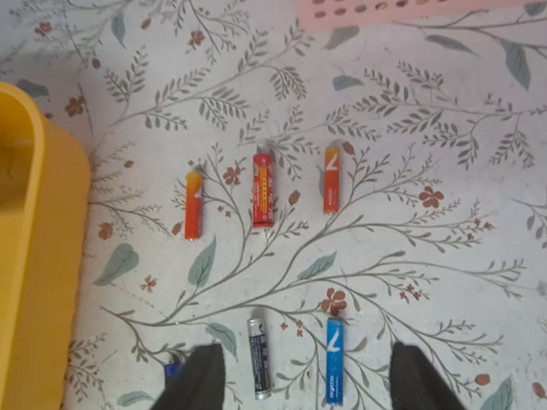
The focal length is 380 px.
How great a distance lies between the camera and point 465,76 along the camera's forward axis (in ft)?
0.836

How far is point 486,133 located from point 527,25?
3.49 inches

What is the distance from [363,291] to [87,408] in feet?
0.621

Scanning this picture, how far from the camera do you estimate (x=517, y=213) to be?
235mm

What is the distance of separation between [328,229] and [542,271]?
0.445ft

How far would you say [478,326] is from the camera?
0.230m

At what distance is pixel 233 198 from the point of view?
0.273 metres

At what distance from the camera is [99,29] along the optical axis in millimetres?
320

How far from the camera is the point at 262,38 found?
291 mm

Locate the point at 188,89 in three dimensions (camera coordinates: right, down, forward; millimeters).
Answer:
(-66, -86, 295)

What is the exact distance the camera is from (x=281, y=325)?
0.830 ft

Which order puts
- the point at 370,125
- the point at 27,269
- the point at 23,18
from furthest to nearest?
the point at 23,18
the point at 370,125
the point at 27,269

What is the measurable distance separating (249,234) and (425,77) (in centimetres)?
16.6

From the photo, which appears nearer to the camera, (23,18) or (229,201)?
(229,201)

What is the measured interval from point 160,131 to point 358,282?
179mm

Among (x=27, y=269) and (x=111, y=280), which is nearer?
(x=27, y=269)

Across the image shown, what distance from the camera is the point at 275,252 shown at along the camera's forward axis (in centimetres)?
26.1

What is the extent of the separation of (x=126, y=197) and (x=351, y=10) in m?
0.208

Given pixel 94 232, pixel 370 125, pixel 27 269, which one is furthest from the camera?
pixel 94 232

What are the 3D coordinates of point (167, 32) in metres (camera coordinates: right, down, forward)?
(-0.088, -0.135, 0.307)

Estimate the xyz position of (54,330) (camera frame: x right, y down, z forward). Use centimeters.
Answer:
(-13.2, 6.9, 25.2)

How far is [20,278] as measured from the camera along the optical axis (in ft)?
0.720

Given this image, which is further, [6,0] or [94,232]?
[6,0]
